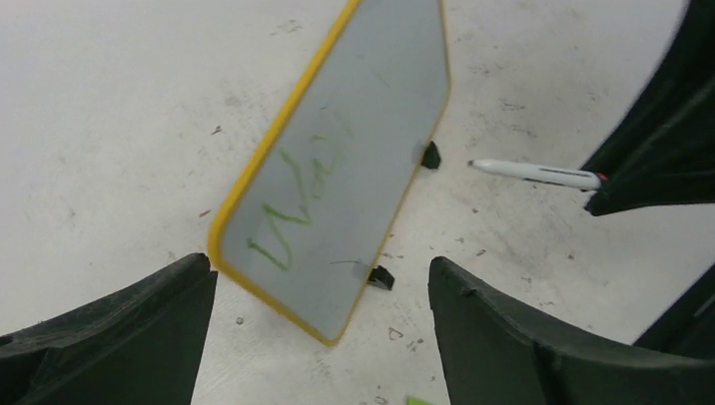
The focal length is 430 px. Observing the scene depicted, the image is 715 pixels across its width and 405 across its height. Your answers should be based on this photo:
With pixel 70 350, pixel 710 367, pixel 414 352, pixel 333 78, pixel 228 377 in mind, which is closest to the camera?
pixel 710 367

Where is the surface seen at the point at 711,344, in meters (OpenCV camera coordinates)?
(0.352, 0.142, 0.442)

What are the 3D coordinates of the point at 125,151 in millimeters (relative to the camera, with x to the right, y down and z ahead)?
(-236, -52, 425)

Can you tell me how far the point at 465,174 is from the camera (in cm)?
47.3

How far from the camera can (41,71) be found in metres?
0.44

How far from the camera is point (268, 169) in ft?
0.75

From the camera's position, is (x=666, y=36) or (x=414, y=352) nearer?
(x=414, y=352)

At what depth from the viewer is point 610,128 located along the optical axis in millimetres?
523

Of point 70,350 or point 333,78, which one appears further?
point 333,78

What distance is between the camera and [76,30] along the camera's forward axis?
0.47 metres

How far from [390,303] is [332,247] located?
120mm

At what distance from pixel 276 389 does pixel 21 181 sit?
317 mm

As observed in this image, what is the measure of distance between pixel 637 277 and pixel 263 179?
421 mm

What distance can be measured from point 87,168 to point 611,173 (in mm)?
442

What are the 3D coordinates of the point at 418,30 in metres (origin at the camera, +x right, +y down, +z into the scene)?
(0.050, -0.142, 0.363)

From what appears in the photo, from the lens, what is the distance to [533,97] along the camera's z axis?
1.716 ft

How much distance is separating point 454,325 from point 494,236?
0.35 m

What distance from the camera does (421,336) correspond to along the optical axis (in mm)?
404

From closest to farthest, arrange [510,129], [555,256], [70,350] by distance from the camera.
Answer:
[70,350] < [555,256] < [510,129]

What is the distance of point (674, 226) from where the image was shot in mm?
487

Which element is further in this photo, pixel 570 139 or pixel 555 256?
pixel 570 139

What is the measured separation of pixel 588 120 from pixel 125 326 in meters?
0.56

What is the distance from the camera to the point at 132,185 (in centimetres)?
41.4
